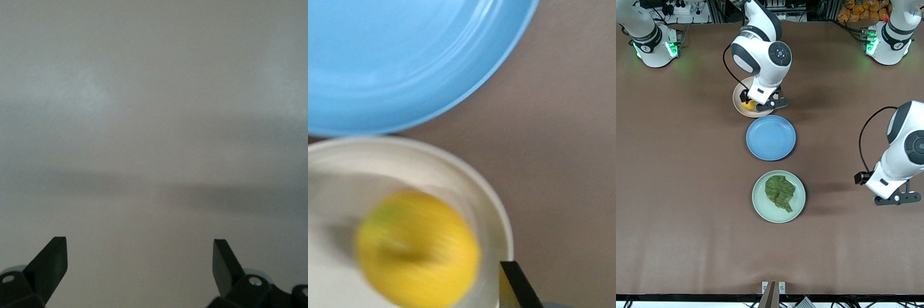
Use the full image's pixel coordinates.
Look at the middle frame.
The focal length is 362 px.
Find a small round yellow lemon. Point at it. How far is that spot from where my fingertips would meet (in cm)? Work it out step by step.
Where the fingertips would meet: at (394, 267), depth ≈ 16.4 cm
Small round yellow lemon: at (418, 251), depth ≈ 20.9 cm
Ahead = object depth - fingertip depth = 20.9 - 16.4 = 4.5 cm
Right of the fingertips ≈ 1.1 cm
Down from the fingertips ≈ 0.7 cm
Distance = √(ahead² + right² + down²) = √(4.5² + 1.1² + 0.7²) = 4.7 cm
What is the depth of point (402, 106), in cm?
21.1
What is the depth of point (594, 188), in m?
0.272
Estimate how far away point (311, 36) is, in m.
0.200
